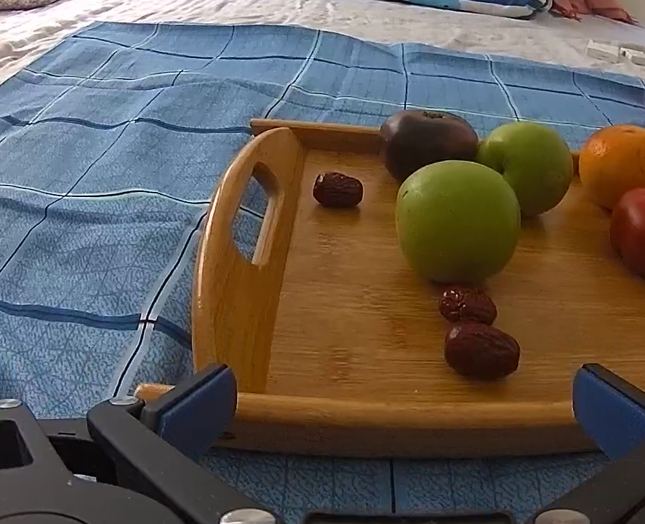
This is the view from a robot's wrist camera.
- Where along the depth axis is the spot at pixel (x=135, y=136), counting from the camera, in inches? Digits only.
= 15.0
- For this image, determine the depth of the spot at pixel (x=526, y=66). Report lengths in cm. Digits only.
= 58.9
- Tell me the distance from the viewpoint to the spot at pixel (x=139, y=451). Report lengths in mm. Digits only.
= 81
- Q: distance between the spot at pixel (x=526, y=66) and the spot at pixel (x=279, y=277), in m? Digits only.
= 0.491
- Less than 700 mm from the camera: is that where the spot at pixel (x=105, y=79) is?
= Yes.
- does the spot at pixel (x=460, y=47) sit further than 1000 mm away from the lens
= No.
